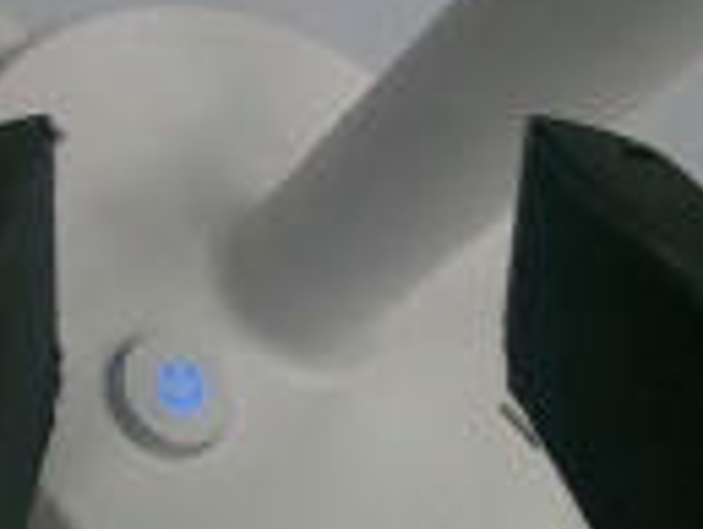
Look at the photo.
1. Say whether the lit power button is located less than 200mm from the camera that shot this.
yes
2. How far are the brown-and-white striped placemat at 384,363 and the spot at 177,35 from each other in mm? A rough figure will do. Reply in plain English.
There isn't a brown-and-white striped placemat in this view.
